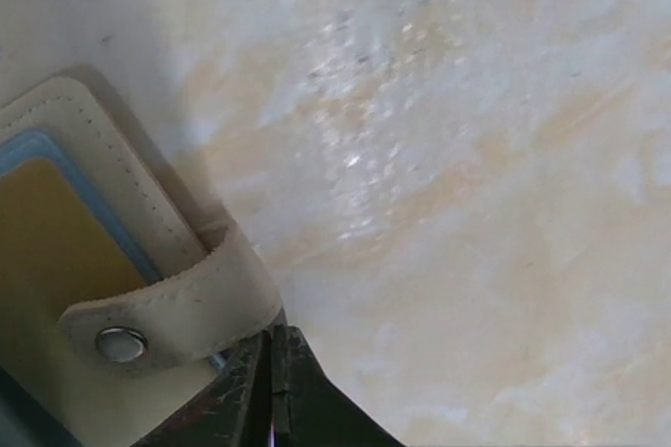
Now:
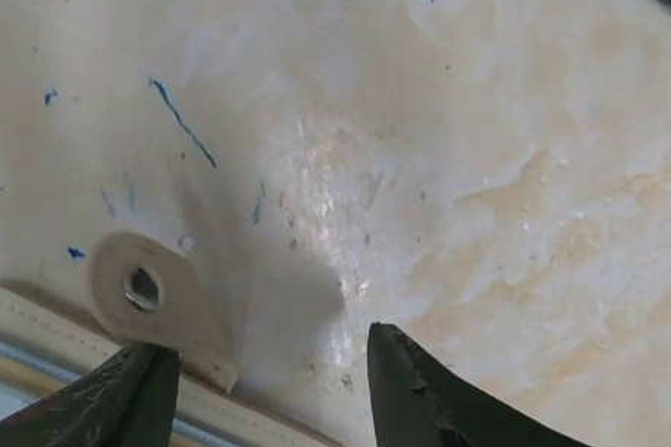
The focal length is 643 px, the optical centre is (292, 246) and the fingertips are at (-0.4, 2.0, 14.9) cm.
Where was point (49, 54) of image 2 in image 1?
out of view
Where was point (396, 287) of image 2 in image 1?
[162, 110]
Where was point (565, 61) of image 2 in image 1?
out of view
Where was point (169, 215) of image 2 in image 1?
out of view
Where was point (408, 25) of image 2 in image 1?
out of view
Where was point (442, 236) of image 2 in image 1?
[220, 32]
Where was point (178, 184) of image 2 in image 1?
out of view
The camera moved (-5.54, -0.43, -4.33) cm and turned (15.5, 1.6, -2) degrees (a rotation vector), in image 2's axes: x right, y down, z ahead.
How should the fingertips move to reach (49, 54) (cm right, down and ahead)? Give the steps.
In image 1: out of view, so can't triangulate
Depth by eye ≈ 13.8 cm
Right of the camera = (x − centre x) × depth ÷ focal length = (49 − 292) × 13.8 ÷ 643 = -5.2 cm
Down from the camera = (y − centre y) × depth ÷ focal length = (54 − 246) × 13.8 ÷ 643 = -4.1 cm
Offset = (right, down, depth) − fingertips = (-5.2, -4.1, 13.8) − (-0.4, 2.0, 14.9) = (-4.8, -6.1, -1.1) cm
Would closing now pinch that exact spot? no
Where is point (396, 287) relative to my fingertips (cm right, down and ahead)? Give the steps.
In image 1: (162, 110)
Lens distortion: small
Without the rotation = (162, 110) rotated by (-15.5, -1.6, 2) degrees = (148, 281)
Shift in x = 148 − 396 = -248 px
Pixels from centre = 148 − 292 = -144 px
Depth = (focal length × move right − pixels from centre × move ahead) ÷ shift = (643 × (-5.54) − (-144) × (-4.33)) ÷ (-248) = (-3562.22 − 623.52) ÷ (-248) = -4185.74 ÷ (-248) = 16.9 cm
Right of the camera = (x − centre x) × depth ÷ focal length = (396 − 292) × 16.9 ÷ 643 = 2.7 cm
Down from the camera = (y − centre y) × depth ÷ focal length = (287 − 246) × 16.9 ÷ 643 = 1.1 cm
Offset = (right, down, depth) − fingertips = (2.7, 1.1, 16.9) − (-0.4, 2.0, 14.9) = (3.1, -0.9, 2.0) cm
Would closing now pinch that exact spot? no
